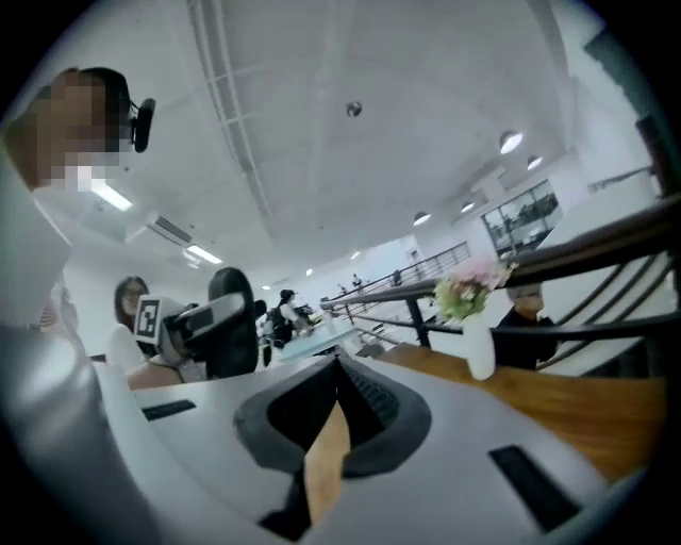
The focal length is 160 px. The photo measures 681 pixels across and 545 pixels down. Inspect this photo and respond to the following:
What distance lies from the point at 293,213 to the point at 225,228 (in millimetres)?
1680

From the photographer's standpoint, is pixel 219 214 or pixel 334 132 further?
pixel 219 214

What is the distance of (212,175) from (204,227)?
4.444 feet

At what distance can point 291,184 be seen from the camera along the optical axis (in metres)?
2.94

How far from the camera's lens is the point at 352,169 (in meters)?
3.12

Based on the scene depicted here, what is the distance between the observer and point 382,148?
271.4 centimetres

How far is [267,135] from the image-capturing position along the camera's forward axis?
69.60 inches

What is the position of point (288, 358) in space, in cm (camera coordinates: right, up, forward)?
(-45.8, -74.9, 133.3)

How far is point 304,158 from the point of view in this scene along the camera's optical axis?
2453 mm

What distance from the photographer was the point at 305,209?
12.838ft

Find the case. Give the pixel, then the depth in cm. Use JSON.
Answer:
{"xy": [229, 320], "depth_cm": 16.9}

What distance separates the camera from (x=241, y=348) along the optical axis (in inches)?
7.06

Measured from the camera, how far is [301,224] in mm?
4394

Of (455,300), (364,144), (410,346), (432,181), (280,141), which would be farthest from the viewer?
(432,181)

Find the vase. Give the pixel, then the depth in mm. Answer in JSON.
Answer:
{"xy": [478, 330], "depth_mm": 325}

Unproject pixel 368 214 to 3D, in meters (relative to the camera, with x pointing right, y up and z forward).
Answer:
(0.917, 1.916, 4.796)

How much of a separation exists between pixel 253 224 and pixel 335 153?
241.6cm

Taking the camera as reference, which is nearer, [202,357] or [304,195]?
[202,357]

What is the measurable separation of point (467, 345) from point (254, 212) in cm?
388.4
